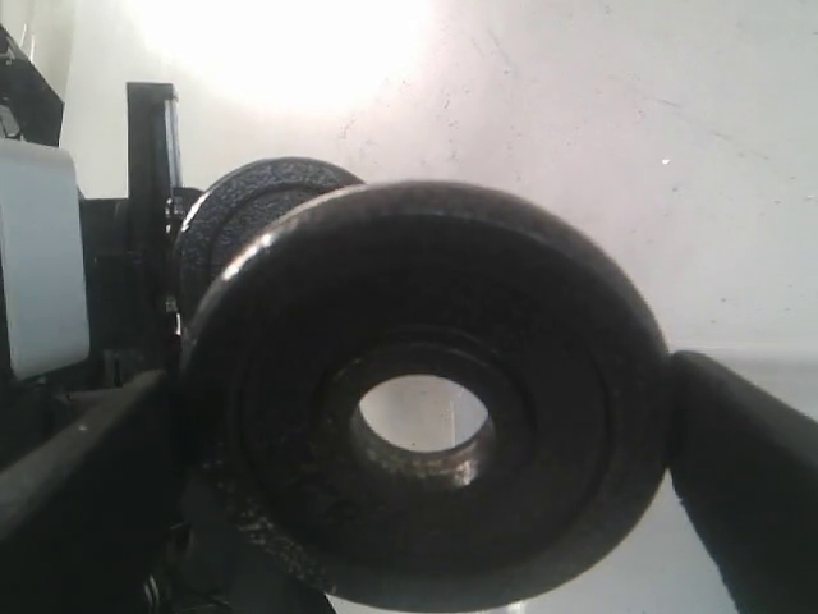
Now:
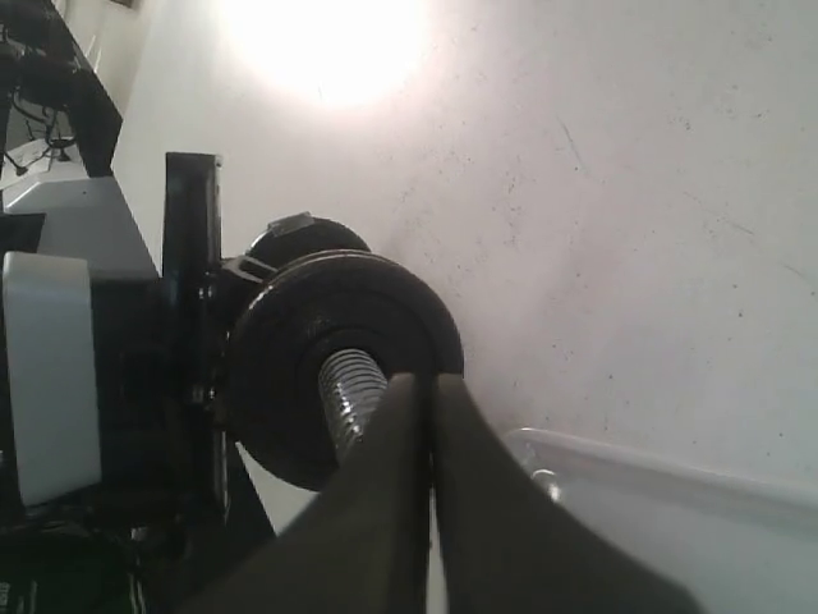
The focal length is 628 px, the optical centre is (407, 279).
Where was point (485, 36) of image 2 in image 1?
out of view
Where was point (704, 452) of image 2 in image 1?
hidden
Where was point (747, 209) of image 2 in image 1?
[671, 82]
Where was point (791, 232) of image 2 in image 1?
[714, 96]
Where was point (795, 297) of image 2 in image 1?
[722, 160]
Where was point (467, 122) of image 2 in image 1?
[398, 44]
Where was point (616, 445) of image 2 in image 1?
hidden
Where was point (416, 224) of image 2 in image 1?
[360, 157]
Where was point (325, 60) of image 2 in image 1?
[254, 6]
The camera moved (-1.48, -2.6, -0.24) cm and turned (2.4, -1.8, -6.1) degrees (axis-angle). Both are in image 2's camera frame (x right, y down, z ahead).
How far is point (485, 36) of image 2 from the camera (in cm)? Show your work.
Match in image 1: out of view, so can't triangulate
Depth ≈ 36.8 cm
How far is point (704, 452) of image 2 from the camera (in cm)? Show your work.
Match in image 1: hidden, so can't triangulate
Depth ≈ 23.6 cm
